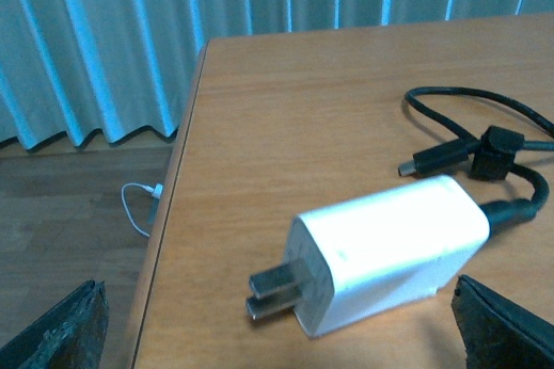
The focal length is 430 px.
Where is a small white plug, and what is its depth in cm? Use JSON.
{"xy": [364, 256], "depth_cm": 10.5}
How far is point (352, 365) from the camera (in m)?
0.12
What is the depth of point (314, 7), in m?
1.08
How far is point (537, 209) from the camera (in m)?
0.14
